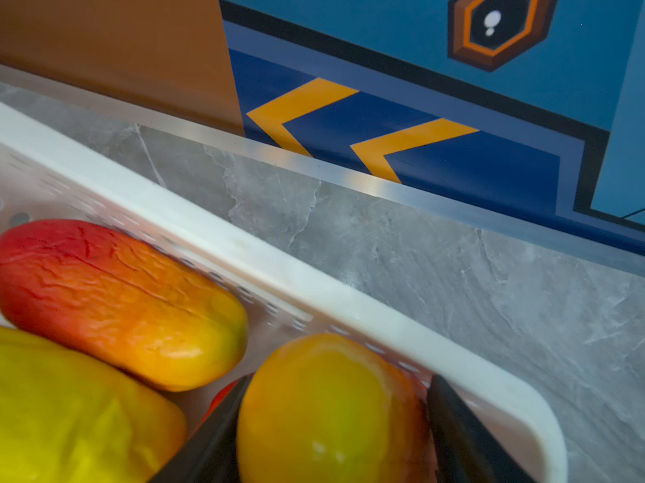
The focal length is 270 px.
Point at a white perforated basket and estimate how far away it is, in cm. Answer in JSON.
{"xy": [50, 163], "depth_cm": 9.2}
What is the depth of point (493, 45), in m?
0.135
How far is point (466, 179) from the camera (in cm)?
22.3
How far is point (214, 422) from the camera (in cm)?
7.2
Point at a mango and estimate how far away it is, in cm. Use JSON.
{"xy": [333, 416], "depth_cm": 6.4}
